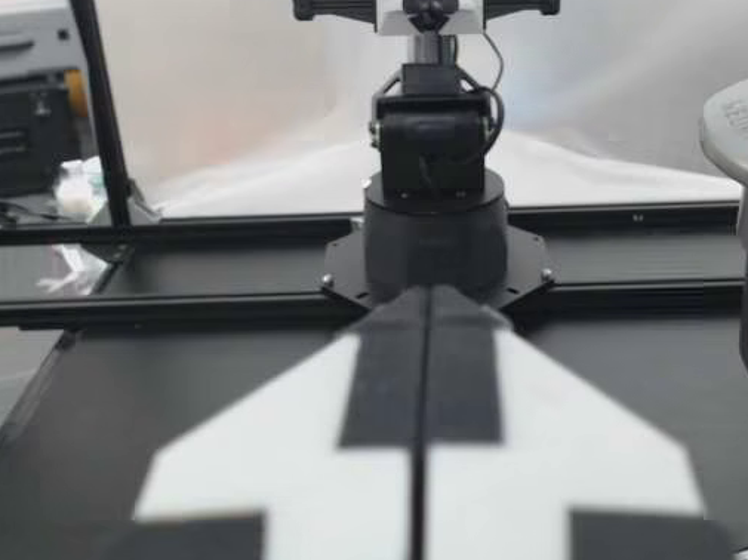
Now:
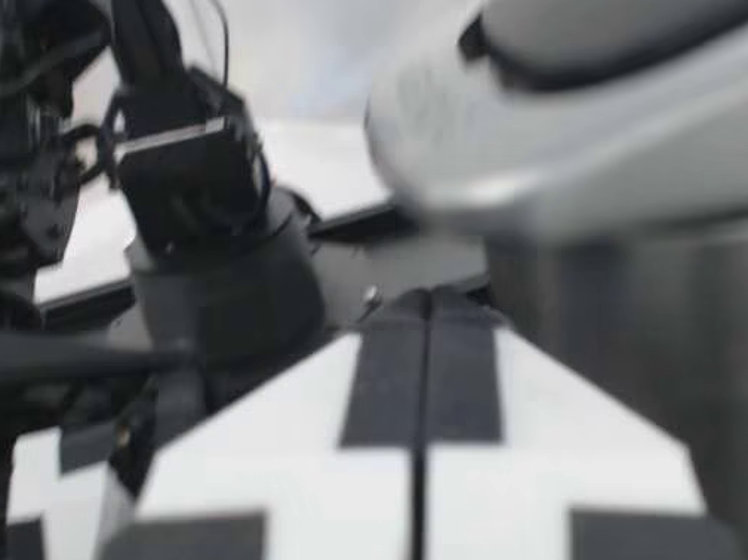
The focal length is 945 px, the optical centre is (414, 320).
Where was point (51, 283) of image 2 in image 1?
[271, 207]
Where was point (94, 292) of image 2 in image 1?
[307, 222]
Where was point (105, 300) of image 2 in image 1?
[315, 230]
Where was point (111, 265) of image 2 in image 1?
[323, 204]
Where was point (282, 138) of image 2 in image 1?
hidden
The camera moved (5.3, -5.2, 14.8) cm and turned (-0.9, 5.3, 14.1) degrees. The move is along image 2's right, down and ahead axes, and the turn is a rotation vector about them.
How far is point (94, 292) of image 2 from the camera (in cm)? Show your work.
Same point in image 1: (307, 222)
Lens distortion: small
Without the rotation = (307, 222) rotated by (0.9, -5.3, -14.1) degrees = (195, 246)
Parallax in x = 195 - 94 = 101 px
Pixels from centre = 195 - 414 = -219 px
Depth = (focal length · move right - pixels from centre · move ahead) / parallax = (945 · 5.3 - (-219) · 14.8) / 101 = (5008.5 - (-3241.2)) / 101 = 8249.7 / 101 = 81.7 cm
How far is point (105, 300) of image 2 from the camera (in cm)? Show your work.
Same point in image 1: (315, 230)
Lens distortion: small
Without the rotation = (315, 230) rotated by (0.9, -5.3, -14.1) degrees = (205, 252)
Parallax in x = 205 - 105 = 100 px
Pixels from centre = 205 - 414 = -209 px
Depth = (focal length · move right - pixels from centre · move ahead) / parallax = (945 · 5.3 - (-209) · 14.8) / 100 = (5008.5 - (-3093.2)) / 100 = 8101.7 / 100 = 81.0 cm
